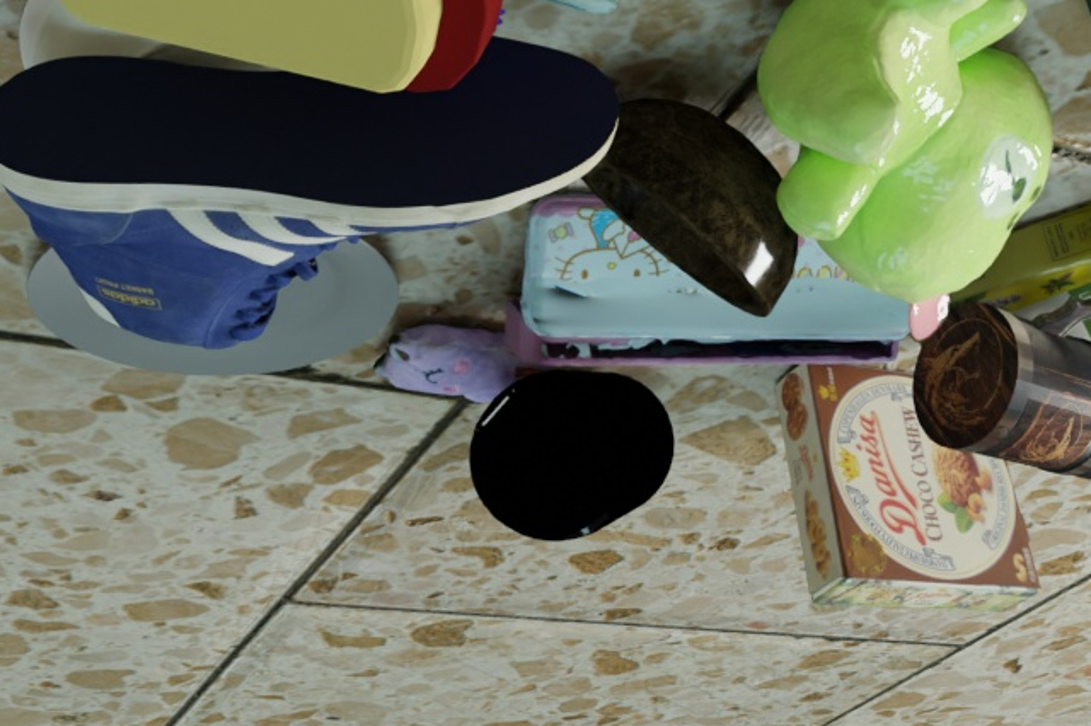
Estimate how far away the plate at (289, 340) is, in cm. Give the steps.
Edge pixels: (32, 312), (398, 305)
Physical span across the view: about 18.5 cm
Span in the image = sqrt((398 - 32)^2 + (312 - 305)^2) = 366 px
Focal length: about 1560 px
Distance from the camera = focal length * physical span / span in the image = 1560 * 18.5 / 366 = 78.9 cm
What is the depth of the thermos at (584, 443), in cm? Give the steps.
Edge pixels: (468, 454), (674, 454)
Physical span across the view: about 11.0 cm
Span in the image = 674 - 468 = 206 px
Distance from the camera = focal length * physical span / span in the image = 1560 * 11.0 / 206 = 83.3 cm
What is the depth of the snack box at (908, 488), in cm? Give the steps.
Edge pixels: (791, 490), (1014, 492)
Physical span across the view: about 13.7 cm
Span in the image = sqrt((1014 - 791)^2 + (492 - 490)^2) = 223 px
Distance from the camera = focal length * physical span / span in the image = 1560 * 13.7 / 223 = 95.8 cm
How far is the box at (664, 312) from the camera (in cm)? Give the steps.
Edge pixels: (516, 301), (905, 304)
Physical span across the view: about 20.8 cm
Span in the image = sqrt((905 - 516)^2 + (304 - 301)^2) = 389 px
Distance from the camera = focal length * physical span / span in the image = 1560 * 20.8 / 389 = 83.4 cm
